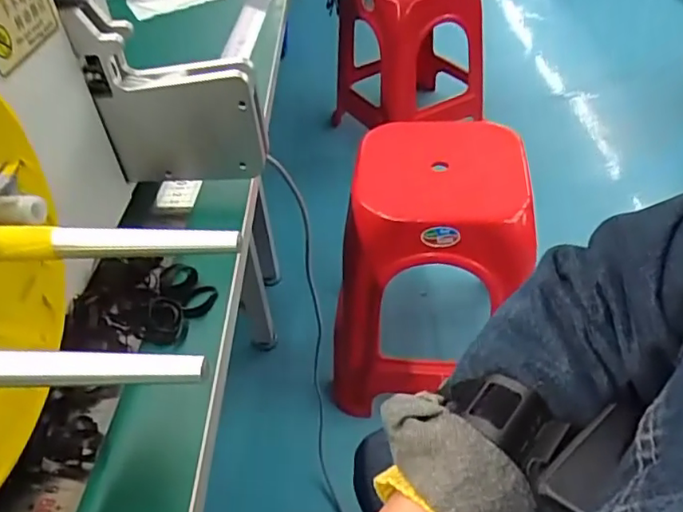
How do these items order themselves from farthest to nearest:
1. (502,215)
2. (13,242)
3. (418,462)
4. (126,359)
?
(502,215) → (418,462) → (13,242) → (126,359)

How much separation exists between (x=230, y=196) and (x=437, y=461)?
32.3 centimetres

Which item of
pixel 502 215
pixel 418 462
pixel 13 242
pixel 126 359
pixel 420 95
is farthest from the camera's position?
pixel 420 95

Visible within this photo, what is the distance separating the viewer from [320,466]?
3.564 feet

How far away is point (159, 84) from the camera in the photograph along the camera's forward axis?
44.3 centimetres

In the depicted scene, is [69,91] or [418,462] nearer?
[418,462]

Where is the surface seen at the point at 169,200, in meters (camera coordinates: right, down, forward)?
(-0.154, -0.050, 0.518)

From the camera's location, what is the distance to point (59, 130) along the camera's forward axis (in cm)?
44.7

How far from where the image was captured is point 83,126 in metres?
0.454

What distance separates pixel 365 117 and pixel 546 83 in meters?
0.755

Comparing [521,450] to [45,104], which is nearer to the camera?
[521,450]

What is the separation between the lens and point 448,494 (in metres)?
0.258

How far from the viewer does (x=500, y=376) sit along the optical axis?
0.297m

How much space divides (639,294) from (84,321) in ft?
1.114

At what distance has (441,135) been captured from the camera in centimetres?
108.0

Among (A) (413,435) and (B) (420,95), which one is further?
(B) (420,95)

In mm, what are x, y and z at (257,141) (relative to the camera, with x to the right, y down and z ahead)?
(-68, -93, 468)

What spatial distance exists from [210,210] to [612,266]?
1.176 ft

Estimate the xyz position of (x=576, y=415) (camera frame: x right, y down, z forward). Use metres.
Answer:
(0.116, 0.078, 0.285)

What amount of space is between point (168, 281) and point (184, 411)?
0.105m

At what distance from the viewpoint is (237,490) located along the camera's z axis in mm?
1026

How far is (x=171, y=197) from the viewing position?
515 millimetres
